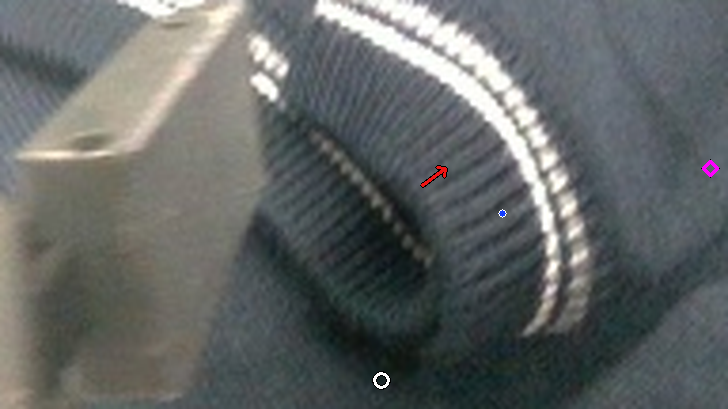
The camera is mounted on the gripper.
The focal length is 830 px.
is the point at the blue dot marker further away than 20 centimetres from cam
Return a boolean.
False

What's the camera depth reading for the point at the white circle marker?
It's 11.8 centimetres away.

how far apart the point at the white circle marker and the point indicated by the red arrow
It's about 3.1 centimetres.

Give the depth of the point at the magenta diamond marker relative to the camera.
It's roughly 13.6 centimetres from the lens.

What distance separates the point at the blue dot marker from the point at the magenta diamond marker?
It's about 4.4 centimetres.

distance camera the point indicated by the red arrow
12.1 centimetres or so.

